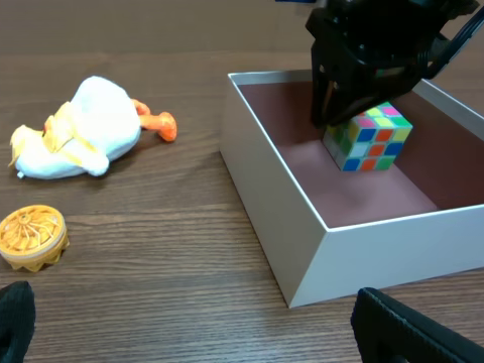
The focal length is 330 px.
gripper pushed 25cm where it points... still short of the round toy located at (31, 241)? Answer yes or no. no
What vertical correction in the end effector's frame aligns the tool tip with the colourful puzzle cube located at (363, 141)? down by 3.4cm
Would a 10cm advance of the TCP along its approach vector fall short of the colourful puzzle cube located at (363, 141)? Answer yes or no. yes
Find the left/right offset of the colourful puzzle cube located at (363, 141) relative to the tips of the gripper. right by 16.7cm
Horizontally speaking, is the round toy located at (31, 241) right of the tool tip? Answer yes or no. no
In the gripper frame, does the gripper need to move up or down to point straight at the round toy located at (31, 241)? down
